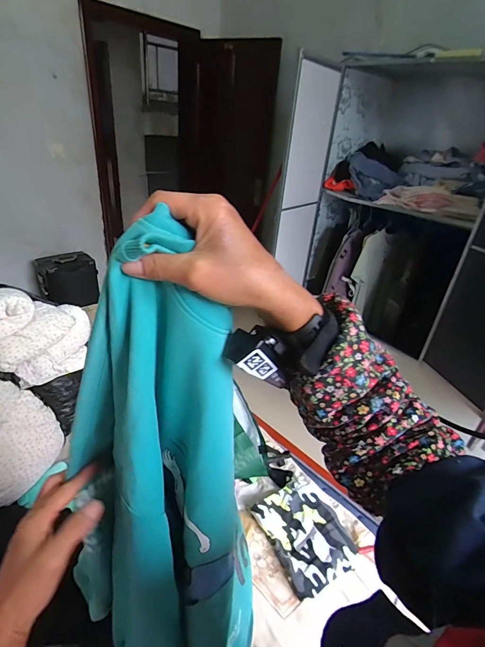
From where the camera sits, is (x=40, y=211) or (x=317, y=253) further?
(x=40, y=211)

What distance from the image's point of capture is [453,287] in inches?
65.66

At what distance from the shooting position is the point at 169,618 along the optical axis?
16.06 inches

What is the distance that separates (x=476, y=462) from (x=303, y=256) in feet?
5.908

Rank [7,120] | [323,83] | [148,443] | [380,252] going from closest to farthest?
[148,443], [323,83], [380,252], [7,120]

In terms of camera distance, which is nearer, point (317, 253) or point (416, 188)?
point (416, 188)

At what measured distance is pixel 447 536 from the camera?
24.9cm

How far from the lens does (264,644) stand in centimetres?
72.0

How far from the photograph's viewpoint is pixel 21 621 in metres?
0.287

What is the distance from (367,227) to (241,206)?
1092mm

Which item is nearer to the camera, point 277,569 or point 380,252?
point 277,569

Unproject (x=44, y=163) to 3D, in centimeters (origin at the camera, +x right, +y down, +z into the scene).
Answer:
(-121.8, -98.5, 216.2)

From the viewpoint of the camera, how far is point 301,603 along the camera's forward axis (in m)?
0.795

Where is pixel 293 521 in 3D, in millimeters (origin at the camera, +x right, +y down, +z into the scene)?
(133, 515, 912)

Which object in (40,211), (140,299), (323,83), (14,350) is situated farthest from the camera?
(40,211)

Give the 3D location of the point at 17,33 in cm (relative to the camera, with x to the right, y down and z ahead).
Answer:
(-118.4, -152.5, 184.9)

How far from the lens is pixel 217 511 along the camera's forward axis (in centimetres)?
36.3

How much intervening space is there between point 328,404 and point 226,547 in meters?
0.211

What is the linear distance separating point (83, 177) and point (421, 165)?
200.8 centimetres

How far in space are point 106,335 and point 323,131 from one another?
1708 millimetres

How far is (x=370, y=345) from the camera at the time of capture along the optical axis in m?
0.301

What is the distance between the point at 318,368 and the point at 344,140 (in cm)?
182.9

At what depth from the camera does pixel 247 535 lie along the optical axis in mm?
905
